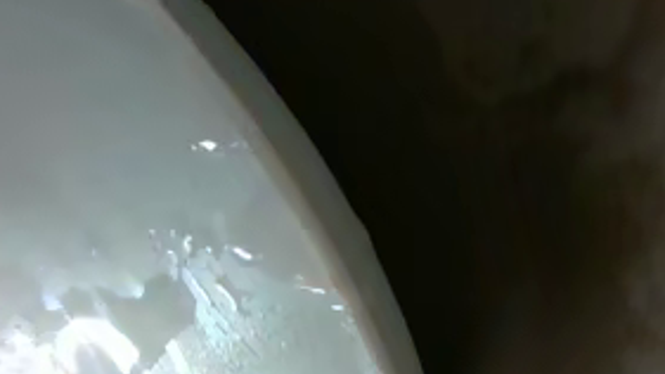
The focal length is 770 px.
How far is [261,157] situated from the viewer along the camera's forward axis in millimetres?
95

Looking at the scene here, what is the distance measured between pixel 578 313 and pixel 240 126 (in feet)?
0.150

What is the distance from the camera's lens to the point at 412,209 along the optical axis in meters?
0.090

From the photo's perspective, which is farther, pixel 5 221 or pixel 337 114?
pixel 5 221

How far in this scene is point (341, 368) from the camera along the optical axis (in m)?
0.100

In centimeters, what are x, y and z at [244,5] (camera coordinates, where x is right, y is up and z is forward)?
(-0.9, 2.0, 9.2)

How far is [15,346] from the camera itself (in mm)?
124

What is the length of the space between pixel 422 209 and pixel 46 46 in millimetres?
52

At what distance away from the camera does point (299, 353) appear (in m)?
0.102

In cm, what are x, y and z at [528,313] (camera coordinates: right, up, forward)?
(2.3, -1.5, 8.8)

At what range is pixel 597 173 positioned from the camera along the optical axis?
0.079m

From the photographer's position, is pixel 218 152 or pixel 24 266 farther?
pixel 24 266

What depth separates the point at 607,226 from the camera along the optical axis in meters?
0.080

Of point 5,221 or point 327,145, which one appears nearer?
point 327,145

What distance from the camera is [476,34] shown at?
80 millimetres

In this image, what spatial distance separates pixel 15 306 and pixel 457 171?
74mm

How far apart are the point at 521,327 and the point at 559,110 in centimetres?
2.7

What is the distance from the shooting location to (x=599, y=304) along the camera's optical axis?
0.273ft

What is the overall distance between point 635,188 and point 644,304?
14 mm

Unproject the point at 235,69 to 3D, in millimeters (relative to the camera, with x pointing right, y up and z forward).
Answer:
(-11, 13, 93)

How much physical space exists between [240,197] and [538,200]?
0.037m
